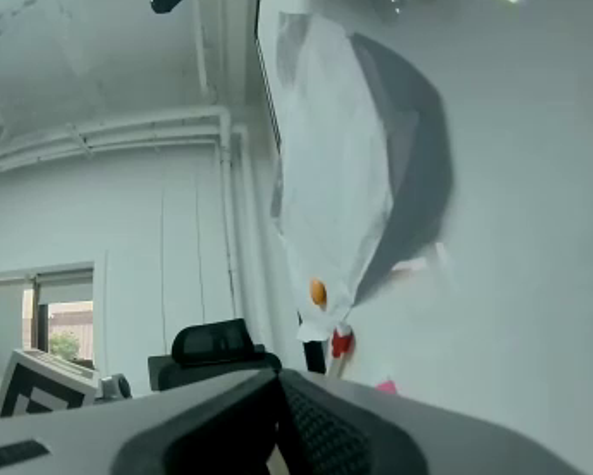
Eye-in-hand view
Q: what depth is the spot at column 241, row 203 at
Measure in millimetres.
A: 2110 millimeters
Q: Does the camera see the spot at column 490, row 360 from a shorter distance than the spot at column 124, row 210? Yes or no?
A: Yes
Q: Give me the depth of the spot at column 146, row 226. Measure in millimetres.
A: 1947 millimeters
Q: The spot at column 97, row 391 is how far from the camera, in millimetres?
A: 118 millimeters
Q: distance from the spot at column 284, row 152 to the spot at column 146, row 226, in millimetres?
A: 2052 millimeters
